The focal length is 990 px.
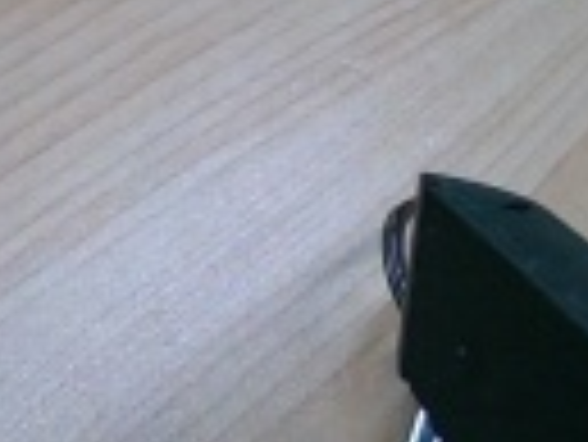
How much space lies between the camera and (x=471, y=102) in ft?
0.665

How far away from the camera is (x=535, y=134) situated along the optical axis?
0.200m

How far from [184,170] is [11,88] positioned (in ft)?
0.126

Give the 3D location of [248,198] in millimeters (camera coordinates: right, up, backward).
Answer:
(-9, 4, -180)

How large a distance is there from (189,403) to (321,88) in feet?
0.240

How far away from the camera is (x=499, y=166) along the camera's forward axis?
19.4cm

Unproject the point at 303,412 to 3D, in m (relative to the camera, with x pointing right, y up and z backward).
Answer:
(0.001, -0.029, -0.156)

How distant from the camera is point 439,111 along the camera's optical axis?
20.0 centimetres

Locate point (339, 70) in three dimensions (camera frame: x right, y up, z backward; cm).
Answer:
(0.8, 3.0, -20.2)

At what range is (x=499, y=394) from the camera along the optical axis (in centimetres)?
9.1

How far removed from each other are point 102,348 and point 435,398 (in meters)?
0.069

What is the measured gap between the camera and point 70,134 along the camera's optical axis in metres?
0.181

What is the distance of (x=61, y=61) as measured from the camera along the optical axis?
192 mm

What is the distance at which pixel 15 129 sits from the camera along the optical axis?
0.590 ft

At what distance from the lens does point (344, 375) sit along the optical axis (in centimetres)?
16.2

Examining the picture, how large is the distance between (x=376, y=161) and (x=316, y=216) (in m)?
0.018
